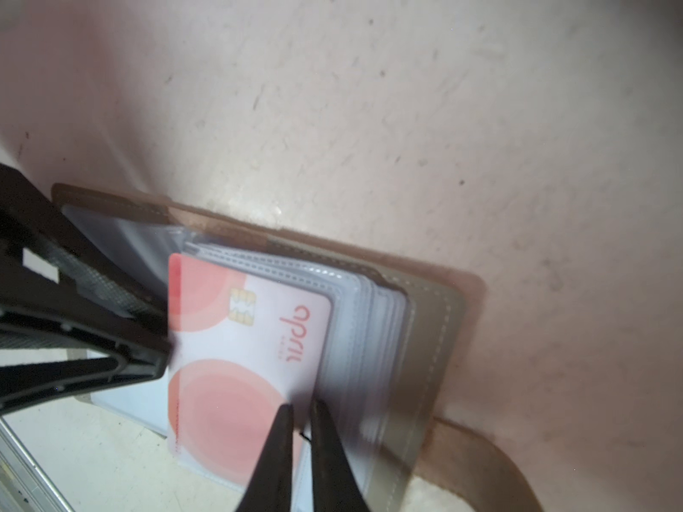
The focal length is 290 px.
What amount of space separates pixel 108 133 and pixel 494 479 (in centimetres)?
16.5

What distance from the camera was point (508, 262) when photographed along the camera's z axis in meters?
0.076

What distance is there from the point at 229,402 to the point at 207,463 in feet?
0.113

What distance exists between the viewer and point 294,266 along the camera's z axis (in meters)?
0.083

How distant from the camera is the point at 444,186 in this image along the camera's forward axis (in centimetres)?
7.4

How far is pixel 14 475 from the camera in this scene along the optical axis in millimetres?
207

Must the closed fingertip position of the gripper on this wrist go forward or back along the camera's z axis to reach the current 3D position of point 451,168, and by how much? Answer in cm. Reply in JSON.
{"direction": "back", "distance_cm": 2.1}

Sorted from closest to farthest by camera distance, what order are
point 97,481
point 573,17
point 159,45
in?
1. point 573,17
2. point 159,45
3. point 97,481

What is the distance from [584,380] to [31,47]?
209 millimetres

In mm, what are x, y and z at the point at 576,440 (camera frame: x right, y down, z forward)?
(60, 44, 83)

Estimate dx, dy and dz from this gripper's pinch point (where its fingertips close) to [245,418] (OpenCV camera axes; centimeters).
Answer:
(-2.1, 0.4, 0.5)

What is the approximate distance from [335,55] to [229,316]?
2.98 inches

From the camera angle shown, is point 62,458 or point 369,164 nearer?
point 369,164

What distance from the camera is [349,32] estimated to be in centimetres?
7.0

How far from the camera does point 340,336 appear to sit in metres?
0.084

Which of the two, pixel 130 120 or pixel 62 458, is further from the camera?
pixel 62 458

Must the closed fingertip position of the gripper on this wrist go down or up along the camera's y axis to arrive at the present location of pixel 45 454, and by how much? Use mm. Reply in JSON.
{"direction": "down", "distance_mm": 86}

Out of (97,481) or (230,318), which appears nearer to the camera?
(230,318)

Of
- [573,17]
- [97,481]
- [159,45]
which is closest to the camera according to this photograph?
[573,17]

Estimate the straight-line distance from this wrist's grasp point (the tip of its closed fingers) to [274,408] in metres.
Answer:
0.010

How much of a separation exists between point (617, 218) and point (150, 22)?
0.132 m

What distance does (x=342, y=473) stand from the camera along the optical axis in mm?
65

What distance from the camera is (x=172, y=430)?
4.28 inches

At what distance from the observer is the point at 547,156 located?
2.68 inches

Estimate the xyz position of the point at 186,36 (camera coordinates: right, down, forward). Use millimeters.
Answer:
(-46, -61, 79)

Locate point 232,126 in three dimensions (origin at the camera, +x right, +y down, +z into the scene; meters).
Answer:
(-0.033, -0.037, 0.083)

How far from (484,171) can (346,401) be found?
0.230ft
